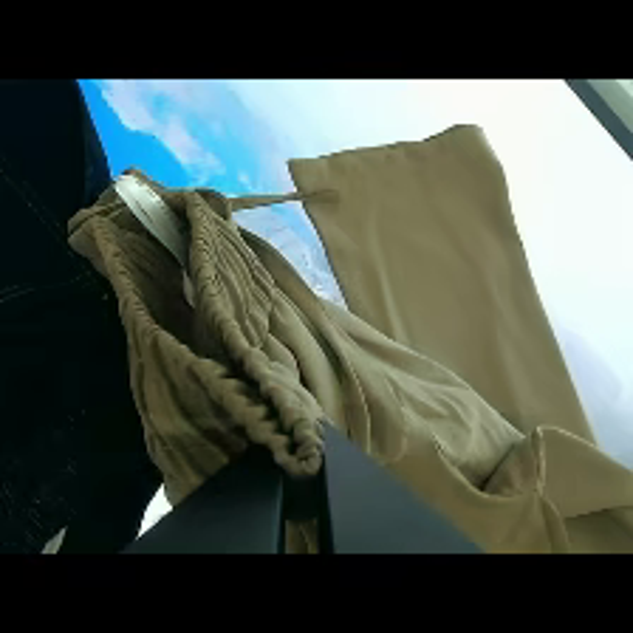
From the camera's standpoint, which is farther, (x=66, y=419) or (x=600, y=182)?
(x=600, y=182)

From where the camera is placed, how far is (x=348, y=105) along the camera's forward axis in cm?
59.7

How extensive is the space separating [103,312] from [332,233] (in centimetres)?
18.1

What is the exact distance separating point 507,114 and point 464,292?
296mm

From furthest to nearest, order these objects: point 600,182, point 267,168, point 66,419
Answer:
point 600,182, point 267,168, point 66,419

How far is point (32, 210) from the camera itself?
419 mm

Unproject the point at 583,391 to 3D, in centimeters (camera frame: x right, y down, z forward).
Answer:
(24.9, 5.5, 58.8)

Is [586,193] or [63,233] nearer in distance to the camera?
[63,233]

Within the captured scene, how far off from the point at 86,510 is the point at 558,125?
63.9 centimetres

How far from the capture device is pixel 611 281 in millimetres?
671

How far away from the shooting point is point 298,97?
573mm

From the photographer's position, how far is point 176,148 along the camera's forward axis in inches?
19.49

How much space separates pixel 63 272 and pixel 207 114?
187 millimetres

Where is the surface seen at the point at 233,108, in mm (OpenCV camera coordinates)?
(-49, -173, 536)

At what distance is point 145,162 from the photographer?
0.48 meters

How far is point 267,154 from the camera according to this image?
1.750 feet

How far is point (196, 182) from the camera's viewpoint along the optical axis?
0.49 meters

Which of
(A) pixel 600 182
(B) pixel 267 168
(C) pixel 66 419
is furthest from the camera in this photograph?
(A) pixel 600 182

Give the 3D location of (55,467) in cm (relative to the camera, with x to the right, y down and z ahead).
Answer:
(-12.9, 7.5, 36.5)

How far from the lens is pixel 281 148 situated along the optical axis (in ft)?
1.78

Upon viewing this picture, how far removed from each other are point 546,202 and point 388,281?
0.26 meters

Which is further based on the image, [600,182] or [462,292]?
[600,182]
